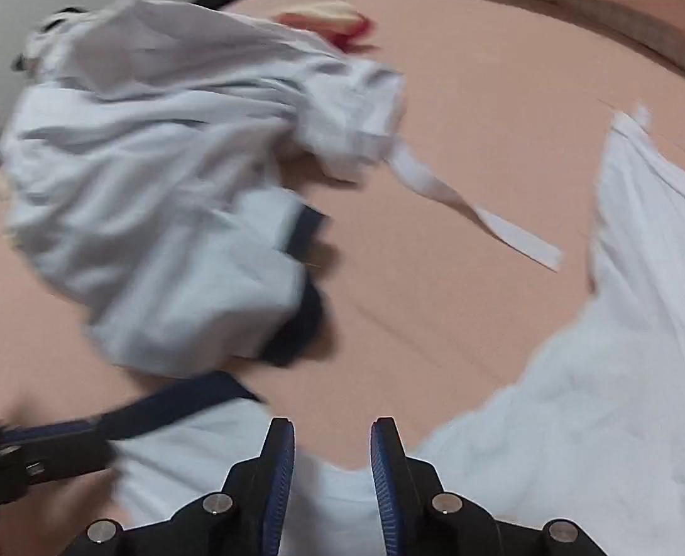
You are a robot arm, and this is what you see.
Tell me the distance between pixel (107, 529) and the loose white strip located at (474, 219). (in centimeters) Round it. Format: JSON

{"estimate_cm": 23}

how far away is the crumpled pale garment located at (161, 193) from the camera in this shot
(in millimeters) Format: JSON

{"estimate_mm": 177}

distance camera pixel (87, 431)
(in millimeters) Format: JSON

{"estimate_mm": 133}

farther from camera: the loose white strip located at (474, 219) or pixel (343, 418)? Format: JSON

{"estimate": "loose white strip located at (474, 219)"}

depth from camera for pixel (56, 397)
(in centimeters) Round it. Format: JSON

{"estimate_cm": 20}

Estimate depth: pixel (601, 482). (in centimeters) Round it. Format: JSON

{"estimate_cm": 12}

